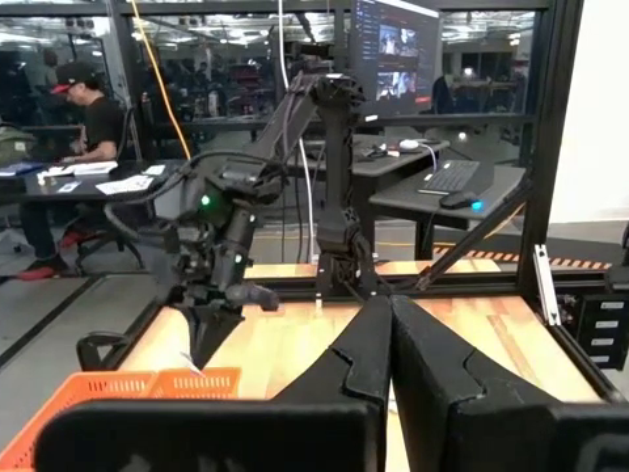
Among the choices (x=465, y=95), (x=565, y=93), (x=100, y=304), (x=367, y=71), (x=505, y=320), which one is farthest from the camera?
(x=465, y=95)

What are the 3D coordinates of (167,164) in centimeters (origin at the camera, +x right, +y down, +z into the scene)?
(-81.7, -39.9, 245.1)

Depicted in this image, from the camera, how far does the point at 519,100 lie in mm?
3311

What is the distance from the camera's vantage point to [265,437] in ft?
0.115

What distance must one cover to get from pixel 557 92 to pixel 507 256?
14.98 inches

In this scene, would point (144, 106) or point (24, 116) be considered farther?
point (24, 116)

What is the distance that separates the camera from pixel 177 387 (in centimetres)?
57.9

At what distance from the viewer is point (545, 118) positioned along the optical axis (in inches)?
26.52

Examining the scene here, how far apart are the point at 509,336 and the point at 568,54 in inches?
18.37

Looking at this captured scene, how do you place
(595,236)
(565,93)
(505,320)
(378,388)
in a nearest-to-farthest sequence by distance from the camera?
(378,388), (565,93), (505,320), (595,236)

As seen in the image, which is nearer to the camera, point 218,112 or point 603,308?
point 603,308

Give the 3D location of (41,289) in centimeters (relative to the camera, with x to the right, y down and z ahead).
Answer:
(-175.3, 34.3, 287.0)

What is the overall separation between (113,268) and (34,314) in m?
0.530

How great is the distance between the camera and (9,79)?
3353 millimetres

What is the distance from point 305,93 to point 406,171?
75.2 centimetres

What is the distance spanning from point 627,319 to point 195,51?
332.0cm

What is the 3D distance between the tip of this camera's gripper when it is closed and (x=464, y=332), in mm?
663

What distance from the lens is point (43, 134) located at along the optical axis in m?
3.095

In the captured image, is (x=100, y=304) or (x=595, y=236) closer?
(x=100, y=304)

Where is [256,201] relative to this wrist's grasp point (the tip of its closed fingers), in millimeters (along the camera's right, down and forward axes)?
(-92, -64, 436)

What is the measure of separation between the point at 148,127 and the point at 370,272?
8.670 ft

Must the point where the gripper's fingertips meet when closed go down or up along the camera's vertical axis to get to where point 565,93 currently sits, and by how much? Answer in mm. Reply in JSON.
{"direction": "up", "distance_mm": 252}

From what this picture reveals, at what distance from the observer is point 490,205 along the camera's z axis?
1.079 m

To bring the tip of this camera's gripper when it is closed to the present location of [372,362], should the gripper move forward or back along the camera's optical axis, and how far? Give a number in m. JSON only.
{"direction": "back", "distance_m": 0.040}

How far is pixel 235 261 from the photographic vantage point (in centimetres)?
52.2

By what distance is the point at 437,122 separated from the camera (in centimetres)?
342.1

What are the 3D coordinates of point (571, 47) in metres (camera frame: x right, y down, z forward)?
(0.405, -0.297, 0.633)
